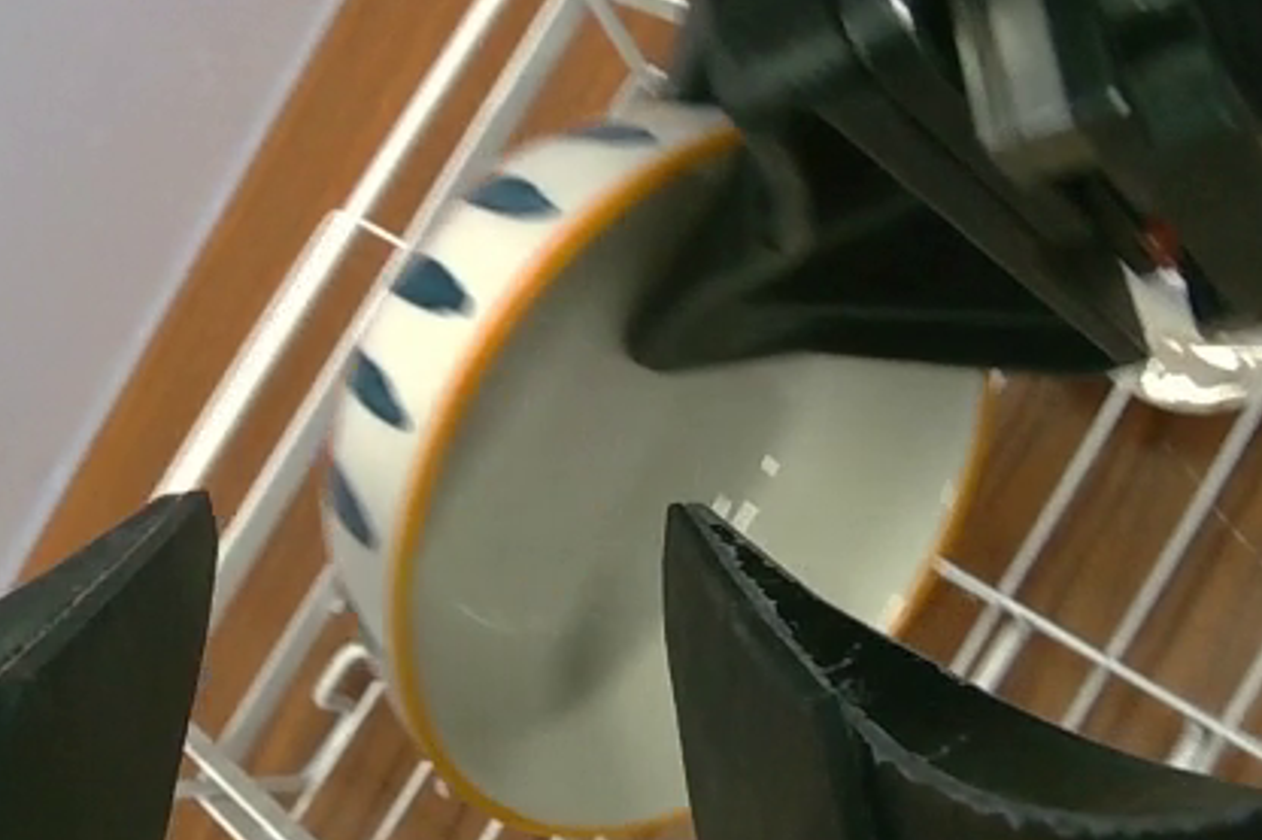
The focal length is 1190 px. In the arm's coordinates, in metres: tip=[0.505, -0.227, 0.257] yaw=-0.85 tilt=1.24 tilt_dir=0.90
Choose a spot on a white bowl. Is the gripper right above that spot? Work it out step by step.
White bowl: at (511, 465)
Going straight down, the gripper lands at: (433, 526)
Error right in the image ≈ -0.007 m (measured parallel to the ground, though from here the point appears right of the landing spot)
Error up in the image ≈ 0.017 m
Image right, in the arm's axes = (cos(yaw), sin(yaw)) = (cos(-0.85), sin(-0.85)) = (0.660, -0.751)
Image up, in the arm's axes = (-sin(yaw), cos(yaw)) = (0.751, 0.660)
Move = error right × image right + error up × image up = -0.007 × (0.660, -0.751) + 0.017 × (0.751, 0.660) = (0.008, 0.016) m
Goal = tip + move = (0.505, -0.227) + (0.008, 0.016) = (0.513, -0.211) m
Length of the move = √(0.008² + 0.016²) = 0.018 m
Lined up (within 0.02 m)? 0.018 < 0.02, so yes
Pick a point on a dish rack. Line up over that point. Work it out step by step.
Dish rack: at (1075, 638)
Going straight down, the gripper lands at: (433, 526)
Error right in the image ≈ 0.066 m
Error up in the image ≈ 0.004 m
Image right, in the arm's axes = (cos(yaw), sin(yaw)) = (cos(-0.85), sin(-0.85)) = (0.660, -0.751)
Image up, in the arm's axes = (-sin(yaw), cos(yaw)) = (0.751, 0.660)
Move = error right × image right + error up × image up = 0.066 × (0.660, -0.751) + 0.004 × (0.751, 0.660) = (0.047, -0.047) m
Goal = tip + move = (0.505, -0.227) + (0.047, -0.047) = (0.552, -0.274) m
Length of the move = √(0.047² + (-0.047)²) = 0.066 m
Lined up before the move (within 0.02 m)? 0.066 ≥ 0.02, so no
